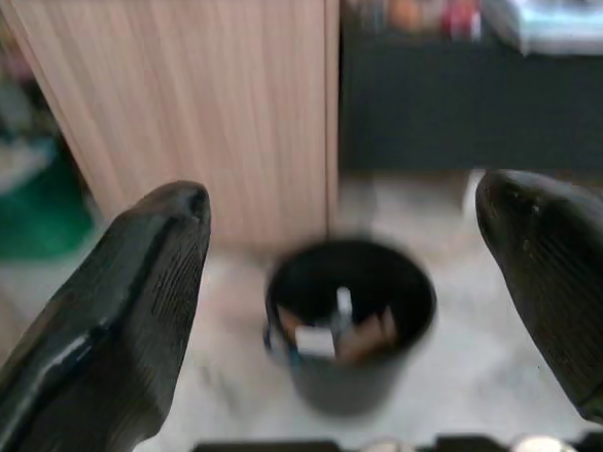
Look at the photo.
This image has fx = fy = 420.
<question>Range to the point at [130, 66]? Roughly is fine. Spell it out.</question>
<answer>Seven hundred sixty-three millimetres.</answer>
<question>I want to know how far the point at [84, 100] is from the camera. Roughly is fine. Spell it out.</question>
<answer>Eight hundred twenty-four millimetres.</answer>
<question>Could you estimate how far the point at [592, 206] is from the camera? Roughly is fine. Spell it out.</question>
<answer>Seventy millimetres.</answer>
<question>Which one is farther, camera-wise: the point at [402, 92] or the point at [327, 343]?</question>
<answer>The point at [402, 92].</answer>
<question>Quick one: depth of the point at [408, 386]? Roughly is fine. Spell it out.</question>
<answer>Nine hundred two millimetres.</answer>
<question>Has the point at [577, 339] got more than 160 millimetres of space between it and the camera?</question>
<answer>No.</answer>
